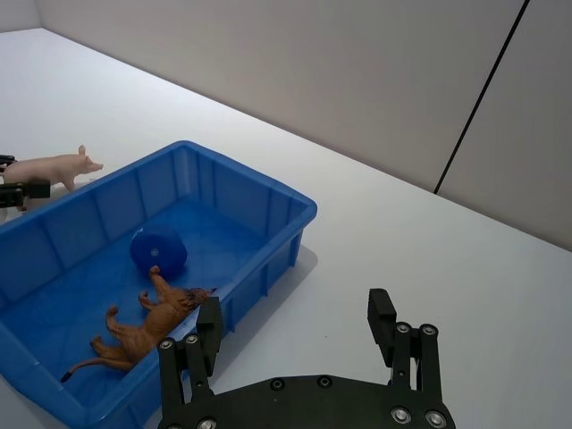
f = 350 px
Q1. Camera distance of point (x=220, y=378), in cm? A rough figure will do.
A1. 27 cm

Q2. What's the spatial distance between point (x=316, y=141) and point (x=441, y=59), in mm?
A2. 216 mm

